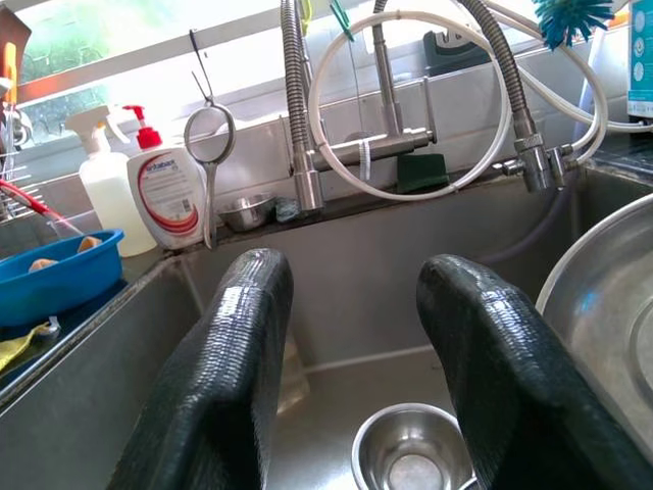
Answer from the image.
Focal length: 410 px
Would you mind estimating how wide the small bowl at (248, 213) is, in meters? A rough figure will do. 0.07
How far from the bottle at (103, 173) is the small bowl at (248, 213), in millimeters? 199
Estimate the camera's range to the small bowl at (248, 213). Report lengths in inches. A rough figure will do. 20
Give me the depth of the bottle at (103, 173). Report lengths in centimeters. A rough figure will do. 53
